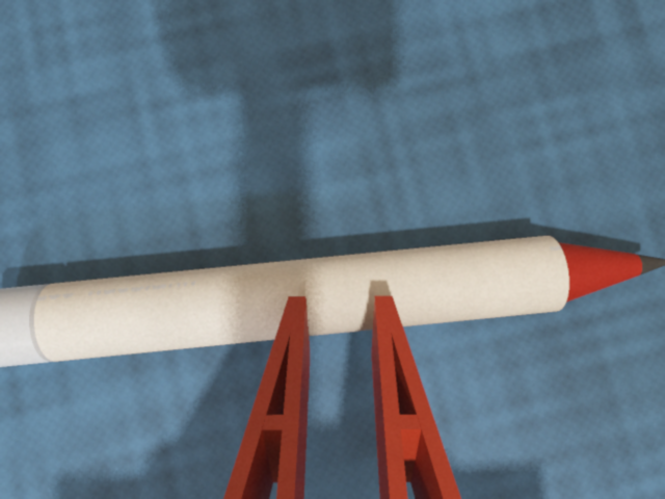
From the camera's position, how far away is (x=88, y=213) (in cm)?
12.0

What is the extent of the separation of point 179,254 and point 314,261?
0.033 meters

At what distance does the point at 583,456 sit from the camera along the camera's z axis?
115 mm

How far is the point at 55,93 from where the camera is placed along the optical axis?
12.3 cm

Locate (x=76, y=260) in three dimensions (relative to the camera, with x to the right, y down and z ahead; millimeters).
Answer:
(-58, 2, 119)

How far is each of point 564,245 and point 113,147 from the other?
0.103 metres

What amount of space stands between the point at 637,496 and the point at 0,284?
0.489 ft

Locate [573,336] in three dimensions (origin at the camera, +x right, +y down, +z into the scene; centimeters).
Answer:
(5.4, 2.0, 11.8)

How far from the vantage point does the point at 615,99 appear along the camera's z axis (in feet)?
0.409

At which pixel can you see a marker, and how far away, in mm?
(325,285), 103 mm

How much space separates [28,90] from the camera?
123mm

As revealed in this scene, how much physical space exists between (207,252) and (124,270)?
0.019m

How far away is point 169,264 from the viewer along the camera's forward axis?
119mm

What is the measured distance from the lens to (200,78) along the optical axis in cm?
12.4

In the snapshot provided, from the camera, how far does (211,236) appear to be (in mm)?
120
